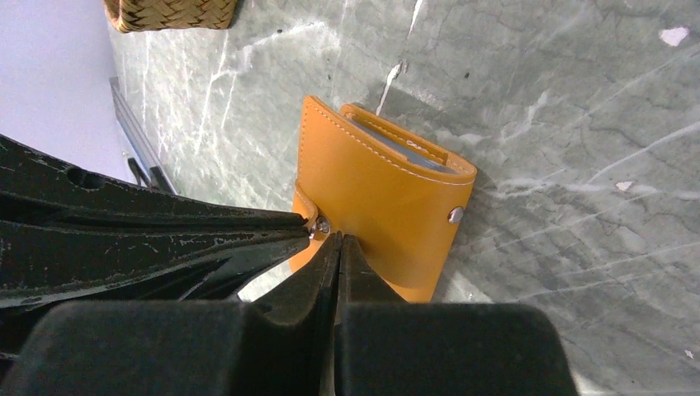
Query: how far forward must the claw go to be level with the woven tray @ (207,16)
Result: About 13 cm.
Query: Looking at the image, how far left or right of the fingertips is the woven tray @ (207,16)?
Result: Close to 8 cm to the left.
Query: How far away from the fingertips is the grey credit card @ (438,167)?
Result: It's 5 cm.
